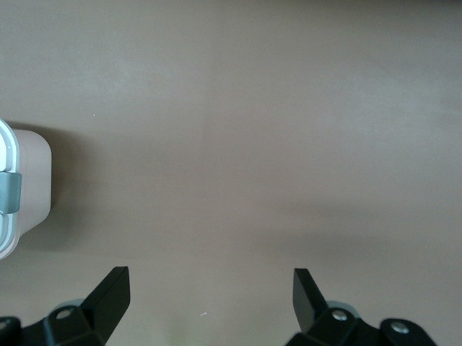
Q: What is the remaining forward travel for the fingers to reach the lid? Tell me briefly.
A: That'd be 26.7 cm.
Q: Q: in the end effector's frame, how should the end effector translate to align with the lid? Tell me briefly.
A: It needs 32.7 cm left and 2.5 cm up.
